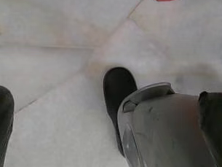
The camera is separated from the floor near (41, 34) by 62.2 cm.
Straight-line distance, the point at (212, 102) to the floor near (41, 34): 56.4 cm.
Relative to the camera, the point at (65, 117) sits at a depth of 63.9 cm.
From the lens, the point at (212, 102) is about 10.0 cm away.
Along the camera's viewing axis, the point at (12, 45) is 62.0 cm out.
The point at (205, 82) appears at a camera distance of 65.3 cm.
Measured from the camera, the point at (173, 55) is 64.3 cm away.
